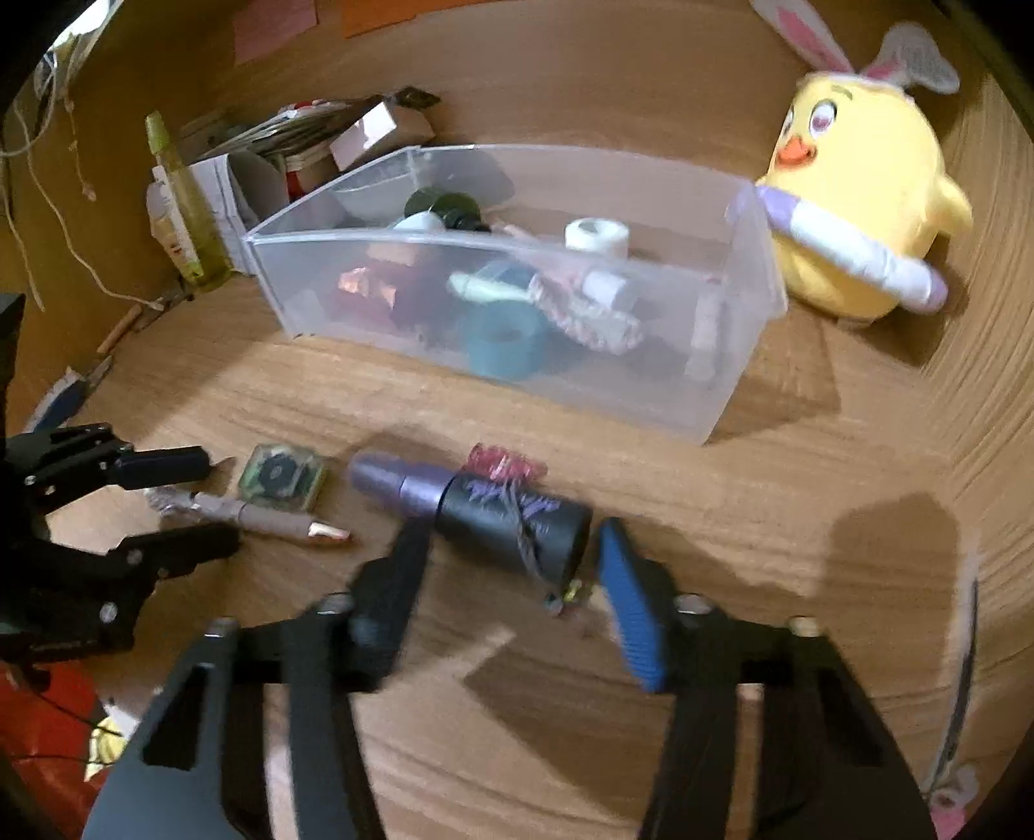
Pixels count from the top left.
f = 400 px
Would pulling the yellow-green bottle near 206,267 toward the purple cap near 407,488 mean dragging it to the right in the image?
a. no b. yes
b
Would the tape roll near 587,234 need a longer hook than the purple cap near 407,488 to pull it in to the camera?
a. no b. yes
b
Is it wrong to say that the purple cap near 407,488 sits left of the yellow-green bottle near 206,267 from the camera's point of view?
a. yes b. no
a
